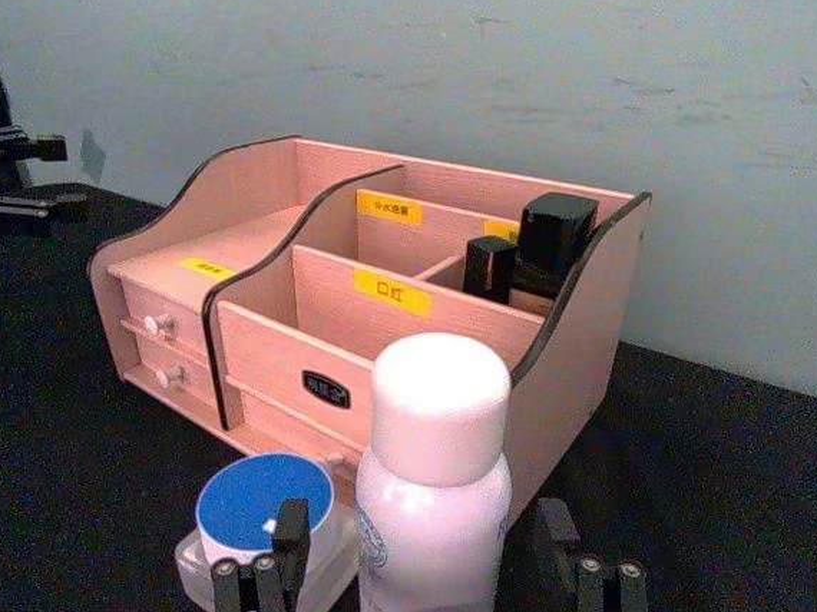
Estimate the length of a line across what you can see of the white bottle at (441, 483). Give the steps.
Real size ≈ 4.1 cm
Edge pixels: (357, 485), (509, 483)
Apparent size = √((509 - 357)² + (485 - 483)²) = 152 px
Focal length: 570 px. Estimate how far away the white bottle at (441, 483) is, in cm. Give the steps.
Distance = focal length · real size / apparent size = 570 · 4.1 / 152 = 15.4 cm
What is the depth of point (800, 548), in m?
0.270
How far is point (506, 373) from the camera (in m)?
0.142
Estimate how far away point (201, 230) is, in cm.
40.8
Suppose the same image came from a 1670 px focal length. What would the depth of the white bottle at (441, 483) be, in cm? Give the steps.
Distance = focal length · real size / apparent size = 1670 · 4.1 / 152 = 45.0 cm
